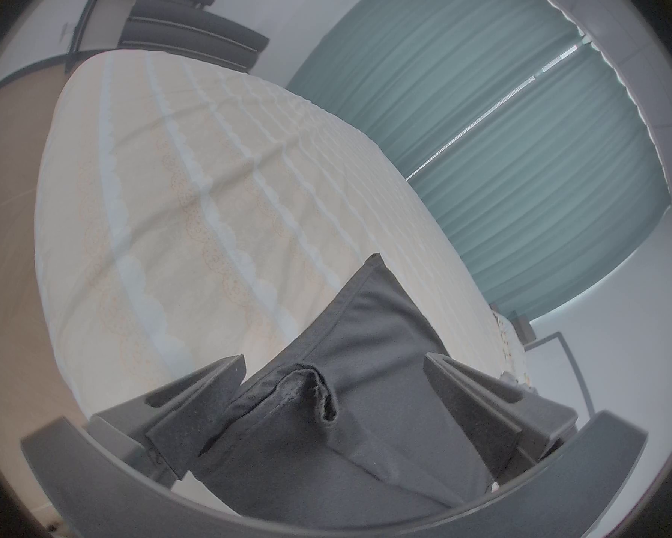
Q1. Need the closer of the point at <324, 200> and the point at <468, 347> to the camera.
A1. the point at <324, 200>

Q2. distance camera the point at <447, 348>
No need to be exact.
A2. 33 centimeters

Q3. Estimate depth: the point at <480, 349>. No need to be exact.
A3. 50 centimeters

Q4. Depth of the point at <386, 202> from the viewer? No need to be exact.
A4. 50 centimeters

Q5. Compute the depth of the point at <292, 380> in camera coordinates. No need to be exact.
A5. 12 centimeters

